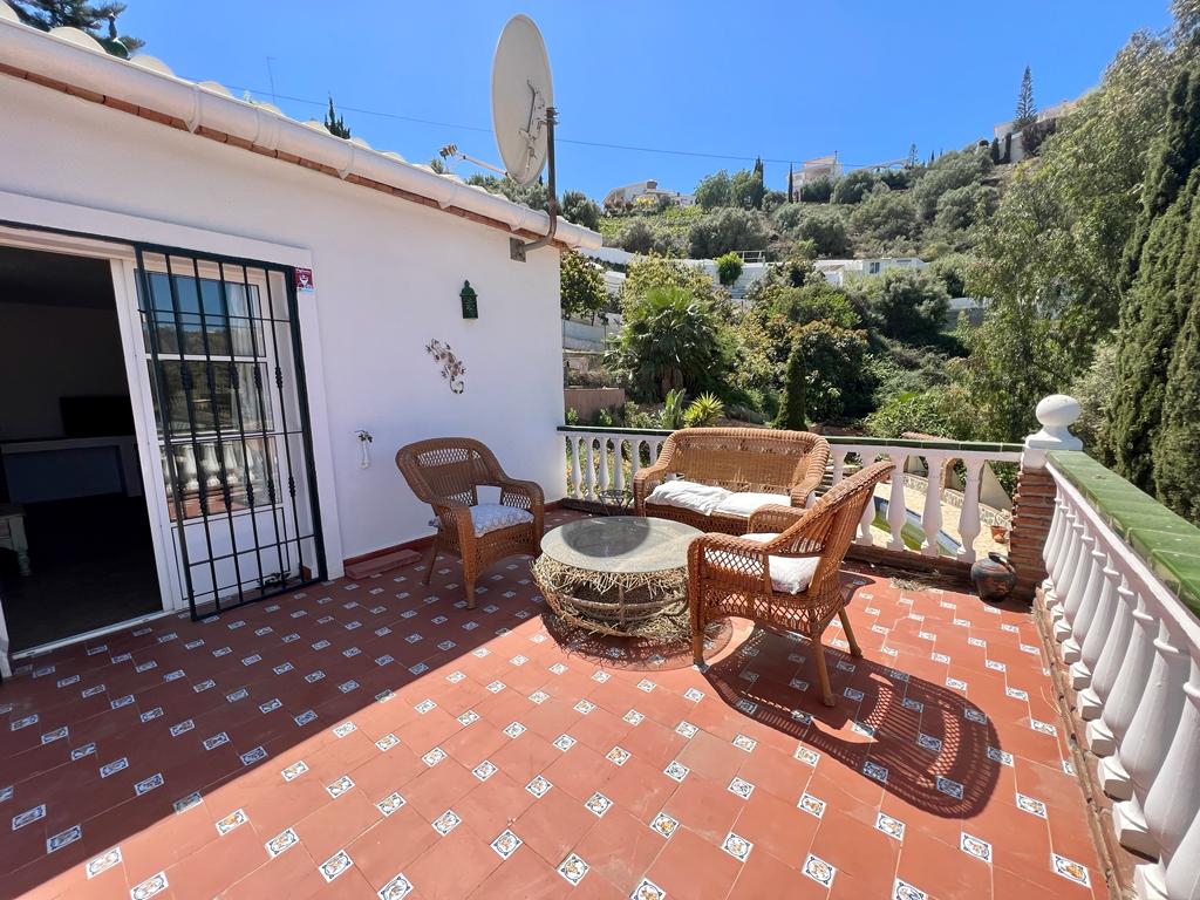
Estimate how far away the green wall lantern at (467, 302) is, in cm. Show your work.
Edges: (466, 280), (471, 319)
Real size ≈ 37.9 cm
Size in pixels = sqrt((471 - 466)^2 + (319 - 280)^2) = 39 px
Focal length ≈ 490 px
Distance = focal length * real size / size in pixels = 490 * 37.9 / 39 = 476.2 cm
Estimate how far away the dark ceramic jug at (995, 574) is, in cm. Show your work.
Edges: (992, 552), (992, 602)
Real size ≈ 32.1 cm
Size in pixels = 602 - 552 = 50 px
Distance = focal length * real size / size in pixels = 490 * 32.1 / 50 = 314.6 cm
